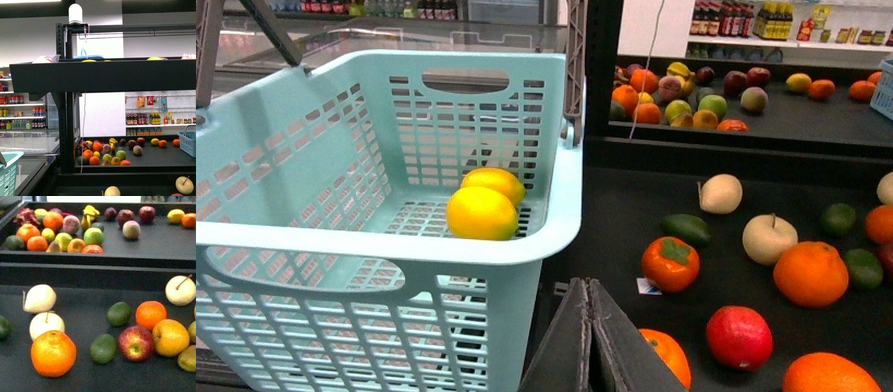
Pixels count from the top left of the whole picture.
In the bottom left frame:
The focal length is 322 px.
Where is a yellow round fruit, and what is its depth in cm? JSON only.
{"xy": [169, 337], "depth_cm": 71.6}
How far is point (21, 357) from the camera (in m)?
0.742
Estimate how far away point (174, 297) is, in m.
0.927
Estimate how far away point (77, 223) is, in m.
1.539
